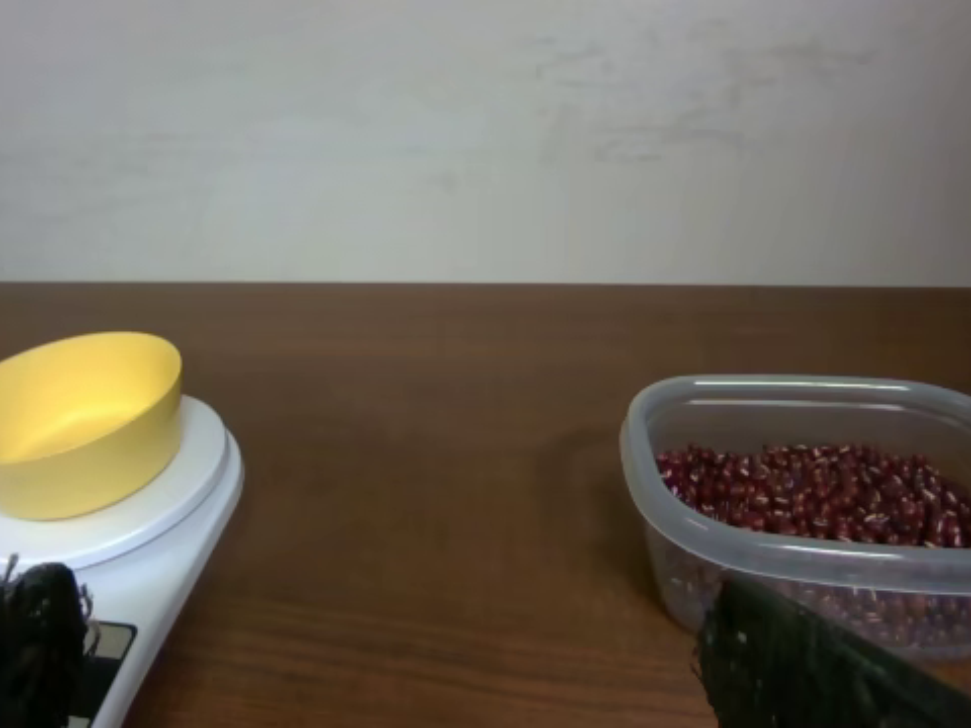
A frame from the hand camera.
Q: Please say distance from gripper finger tip until the white scale @ (134, 547).
A: 24.9cm away.
Q: Please say distance from gripper finger tip until the pale yellow bowl @ (53, 431).
A: 33.7cm away.
